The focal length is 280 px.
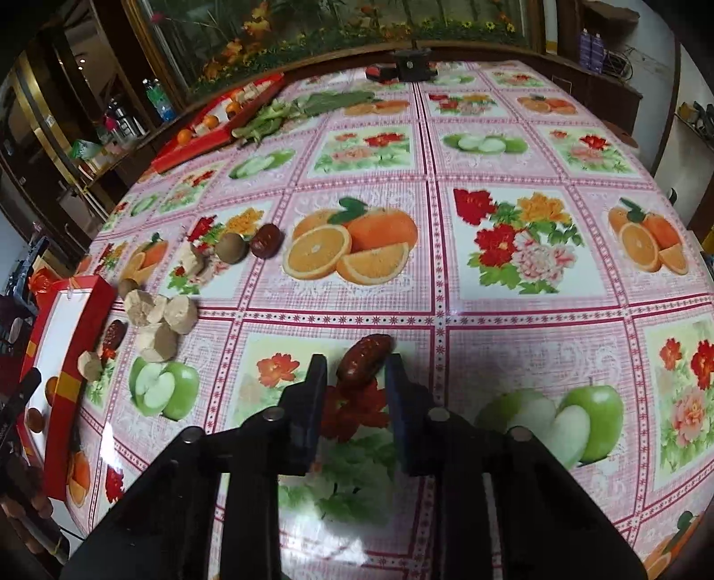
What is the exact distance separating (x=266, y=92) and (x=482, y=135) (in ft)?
1.361

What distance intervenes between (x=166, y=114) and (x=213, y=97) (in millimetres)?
327

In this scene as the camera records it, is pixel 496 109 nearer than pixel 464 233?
No

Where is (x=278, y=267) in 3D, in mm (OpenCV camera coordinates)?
(-51, -19, 182)

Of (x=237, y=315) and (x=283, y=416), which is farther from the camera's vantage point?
(x=237, y=315)

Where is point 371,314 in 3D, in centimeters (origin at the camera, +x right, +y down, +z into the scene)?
(1.0, 1.1, 14.8)

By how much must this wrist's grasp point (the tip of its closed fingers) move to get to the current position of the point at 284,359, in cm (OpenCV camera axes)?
(-3.9, -0.1, 1.6)

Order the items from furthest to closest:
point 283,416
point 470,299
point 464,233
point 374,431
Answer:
point 464,233
point 470,299
point 374,431
point 283,416

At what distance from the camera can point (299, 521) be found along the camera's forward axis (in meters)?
0.095

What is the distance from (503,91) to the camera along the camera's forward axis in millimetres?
276

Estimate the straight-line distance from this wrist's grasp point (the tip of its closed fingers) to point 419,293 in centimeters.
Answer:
5.4

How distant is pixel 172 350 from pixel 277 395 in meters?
0.090

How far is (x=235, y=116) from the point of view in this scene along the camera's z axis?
0.336 m

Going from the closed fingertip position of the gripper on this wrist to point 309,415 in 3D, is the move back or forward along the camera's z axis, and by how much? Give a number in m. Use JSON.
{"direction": "back", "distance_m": 0.047}

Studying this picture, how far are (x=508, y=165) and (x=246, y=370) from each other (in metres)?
0.252

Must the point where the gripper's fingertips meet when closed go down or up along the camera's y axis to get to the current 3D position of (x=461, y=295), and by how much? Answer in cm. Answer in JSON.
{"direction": "up", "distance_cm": 3.6}

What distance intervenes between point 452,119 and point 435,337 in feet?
0.855

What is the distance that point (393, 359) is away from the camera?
11.6 centimetres

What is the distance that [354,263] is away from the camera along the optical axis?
0.169 meters

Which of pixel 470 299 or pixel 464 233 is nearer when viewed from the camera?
pixel 470 299

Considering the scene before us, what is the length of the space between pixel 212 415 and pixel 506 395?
157mm

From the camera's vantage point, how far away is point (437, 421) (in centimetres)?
7.4

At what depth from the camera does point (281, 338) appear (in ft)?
0.498

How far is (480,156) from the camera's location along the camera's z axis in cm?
20.3

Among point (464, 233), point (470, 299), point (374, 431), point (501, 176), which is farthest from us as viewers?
point (501, 176)

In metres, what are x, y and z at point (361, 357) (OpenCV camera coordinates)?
(0.004, 0.029, 0.123)

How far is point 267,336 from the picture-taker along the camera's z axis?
0.154 meters
